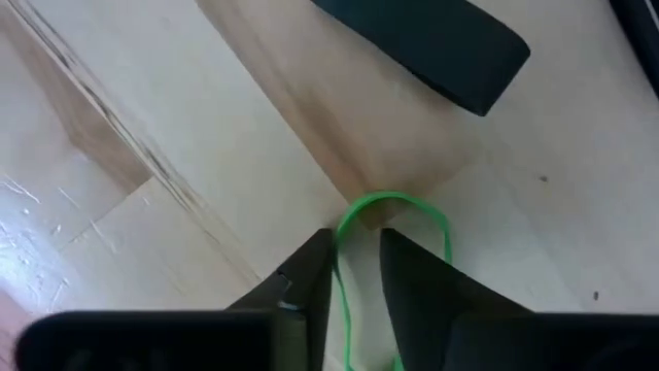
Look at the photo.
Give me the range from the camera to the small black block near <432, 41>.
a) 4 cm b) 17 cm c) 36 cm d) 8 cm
d
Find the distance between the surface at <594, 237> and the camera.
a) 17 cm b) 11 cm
b
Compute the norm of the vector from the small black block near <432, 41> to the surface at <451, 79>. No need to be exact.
1 cm
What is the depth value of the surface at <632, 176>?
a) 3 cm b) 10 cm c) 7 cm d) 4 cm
b
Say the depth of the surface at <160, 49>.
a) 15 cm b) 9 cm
b
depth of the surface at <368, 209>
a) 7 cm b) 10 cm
b
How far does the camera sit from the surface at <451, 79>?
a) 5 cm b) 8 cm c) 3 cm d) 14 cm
b
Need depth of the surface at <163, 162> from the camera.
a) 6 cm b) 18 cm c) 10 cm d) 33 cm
c
